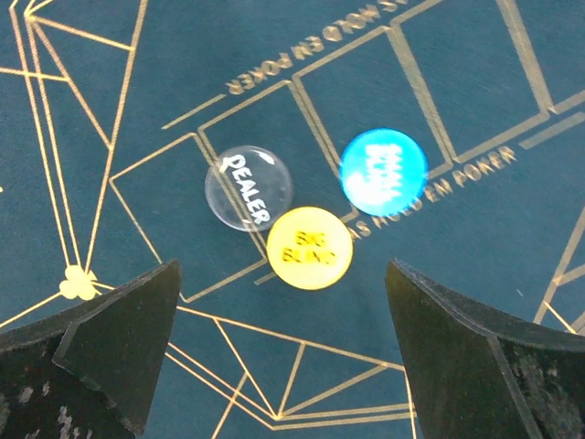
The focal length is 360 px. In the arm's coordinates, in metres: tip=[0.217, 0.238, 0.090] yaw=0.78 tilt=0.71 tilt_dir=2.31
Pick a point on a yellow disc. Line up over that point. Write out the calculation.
Yellow disc: at (309, 246)
Spot straight below the gripper: (282, 236)
Gap right in the picture ≈ 0.016 m
Gap up in the picture ≈ -0.006 m
Picture right, in the arm's axes = (cos(yaw), sin(yaw)) = (cos(0.78), sin(0.78)) = (0.711, 0.703)
Picture up, in the arm's axes = (-sin(yaw), cos(yaw)) = (-0.703, 0.711)
Move = gap right × picture right + gap up × picture up = 0.016 × (0.711, 0.703) + (-0.006) × (-0.703, 0.711) = (0.016, 0.007) m
Target = tip + move = (0.217, 0.238) + (0.016, 0.007) = (0.233, 0.245) m
Distance to move = √(0.016² + 0.007²) = 0.017 m
Lined up already (within 0.02 m)? 0.017 < 0.02, so yes
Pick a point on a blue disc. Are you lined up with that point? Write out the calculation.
Blue disc: at (385, 169)
Spot straight below the gripper: (282, 236)
Gap right in the picture ≈ 0.062 m
Gap up in the picture ≈ 0.039 m
Picture right, in the arm's axes = (cos(yaw), sin(yaw)) = (cos(0.78), sin(0.78)) = (0.711, 0.703)
Picture up, in the arm's axes = (-sin(yaw), cos(yaw)) = (-0.703, 0.711)
Move = gap right × picture right + gap up × picture up = 0.062 × (0.711, 0.703) + 0.039 × (-0.703, 0.711) = (0.017, 0.071) m
Target = tip + move = (0.217, 0.238) + (0.017, 0.071) = (0.234, 0.309) m
Distance to move = √(0.017² + 0.071²) = 0.073 m
Lined up (within 0.02 m)? 0.073 ≥ 0.02, so no
